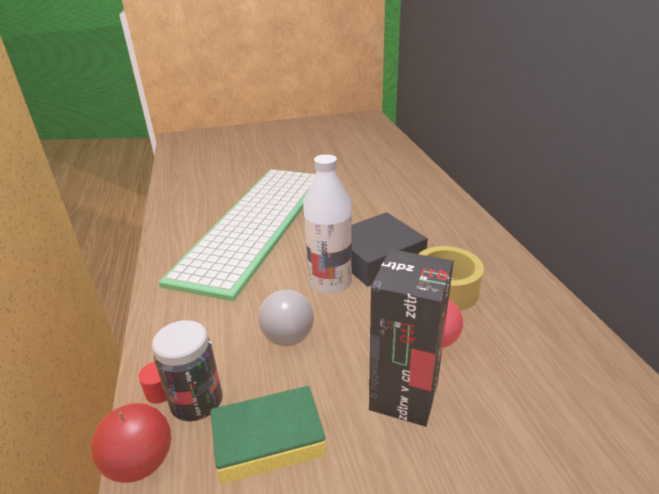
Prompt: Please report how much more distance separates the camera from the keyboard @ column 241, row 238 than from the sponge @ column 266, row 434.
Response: 350mm.

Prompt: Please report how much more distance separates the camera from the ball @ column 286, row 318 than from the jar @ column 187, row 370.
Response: 100mm.

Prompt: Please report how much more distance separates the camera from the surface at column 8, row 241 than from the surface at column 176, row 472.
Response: 548mm.

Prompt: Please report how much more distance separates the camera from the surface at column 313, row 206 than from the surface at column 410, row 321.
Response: 201mm.

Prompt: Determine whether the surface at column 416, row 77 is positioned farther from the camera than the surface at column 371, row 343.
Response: Yes.

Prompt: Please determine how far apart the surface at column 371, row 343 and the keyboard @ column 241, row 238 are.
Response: 418mm.

